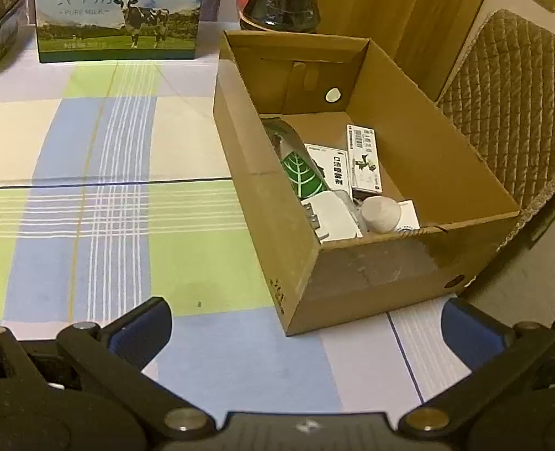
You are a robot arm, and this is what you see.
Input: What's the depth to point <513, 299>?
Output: 883mm.
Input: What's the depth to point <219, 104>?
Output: 498mm.
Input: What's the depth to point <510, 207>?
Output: 346mm.
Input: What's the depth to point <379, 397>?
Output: 332mm.
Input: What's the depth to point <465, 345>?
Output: 116mm.
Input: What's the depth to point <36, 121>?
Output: 476mm.
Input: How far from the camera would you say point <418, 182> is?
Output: 487mm.
